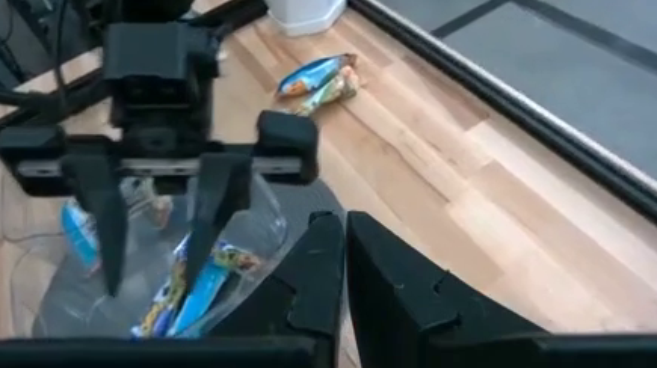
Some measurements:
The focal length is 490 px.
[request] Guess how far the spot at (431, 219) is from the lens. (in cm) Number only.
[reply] 53.2
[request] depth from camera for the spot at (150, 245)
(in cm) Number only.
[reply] 58.4
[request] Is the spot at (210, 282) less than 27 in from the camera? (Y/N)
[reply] Y
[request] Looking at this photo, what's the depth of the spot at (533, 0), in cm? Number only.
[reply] 206.8
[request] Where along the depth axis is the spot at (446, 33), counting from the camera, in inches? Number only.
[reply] 81.0
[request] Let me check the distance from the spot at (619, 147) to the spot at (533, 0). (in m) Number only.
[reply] 0.854
